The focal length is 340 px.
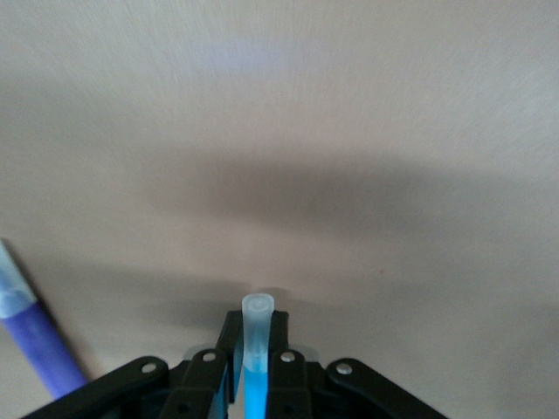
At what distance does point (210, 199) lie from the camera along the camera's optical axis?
16.0cm

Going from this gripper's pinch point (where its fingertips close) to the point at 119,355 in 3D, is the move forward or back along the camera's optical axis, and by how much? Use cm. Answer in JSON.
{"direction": "forward", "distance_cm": 2.0}

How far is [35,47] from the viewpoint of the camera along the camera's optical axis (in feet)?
0.453

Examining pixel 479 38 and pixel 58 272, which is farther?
pixel 58 272

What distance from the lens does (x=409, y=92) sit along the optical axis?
5.90 inches

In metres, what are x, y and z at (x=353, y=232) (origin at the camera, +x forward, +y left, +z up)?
(0.168, -0.036, -0.011)

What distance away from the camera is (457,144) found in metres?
0.158

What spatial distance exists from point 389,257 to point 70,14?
179 millimetres

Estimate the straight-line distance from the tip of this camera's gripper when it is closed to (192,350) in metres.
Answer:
0.044

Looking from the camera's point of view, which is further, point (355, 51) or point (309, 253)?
point (309, 253)

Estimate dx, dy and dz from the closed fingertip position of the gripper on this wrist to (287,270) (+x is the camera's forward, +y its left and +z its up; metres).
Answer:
(0.009, -0.014, 0.029)

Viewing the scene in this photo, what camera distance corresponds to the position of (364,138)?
155mm

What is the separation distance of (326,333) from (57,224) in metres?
0.148

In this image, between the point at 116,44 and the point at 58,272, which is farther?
the point at 58,272

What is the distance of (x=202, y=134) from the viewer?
0.151m

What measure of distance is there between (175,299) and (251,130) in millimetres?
95

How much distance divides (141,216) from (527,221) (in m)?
0.193

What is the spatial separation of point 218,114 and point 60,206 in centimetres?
8.7

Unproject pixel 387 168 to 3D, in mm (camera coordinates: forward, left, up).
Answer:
(160, -50, 20)

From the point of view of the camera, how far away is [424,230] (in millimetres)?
170

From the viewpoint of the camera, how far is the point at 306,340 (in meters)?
0.186

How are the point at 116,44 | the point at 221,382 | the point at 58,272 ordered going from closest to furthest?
the point at 221,382 → the point at 116,44 → the point at 58,272

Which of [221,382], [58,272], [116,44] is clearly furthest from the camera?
[58,272]

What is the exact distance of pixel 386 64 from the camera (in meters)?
0.146

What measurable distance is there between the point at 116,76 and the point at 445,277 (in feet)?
0.609

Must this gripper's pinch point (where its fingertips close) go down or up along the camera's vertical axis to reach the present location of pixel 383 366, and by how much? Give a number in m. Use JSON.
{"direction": "down", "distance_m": 0.030}

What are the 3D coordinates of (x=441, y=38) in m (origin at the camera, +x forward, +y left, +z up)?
(0.144, -0.069, 0.074)
